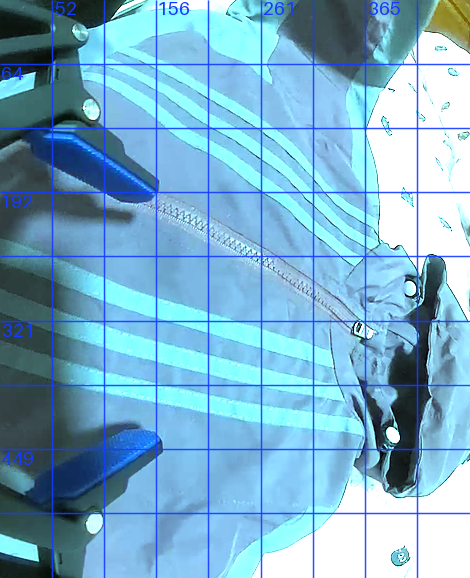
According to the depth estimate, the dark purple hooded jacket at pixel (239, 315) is 15cm from the camera.
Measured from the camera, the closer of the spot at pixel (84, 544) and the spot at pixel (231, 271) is the spot at pixel (84, 544).
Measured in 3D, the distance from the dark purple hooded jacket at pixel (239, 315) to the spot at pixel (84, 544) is 12cm.
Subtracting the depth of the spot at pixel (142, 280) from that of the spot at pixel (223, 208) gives 3cm.
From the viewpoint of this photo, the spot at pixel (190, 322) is 14cm away.
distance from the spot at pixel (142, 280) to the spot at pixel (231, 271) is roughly 5cm
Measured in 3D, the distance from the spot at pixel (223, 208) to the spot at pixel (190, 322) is 6cm.
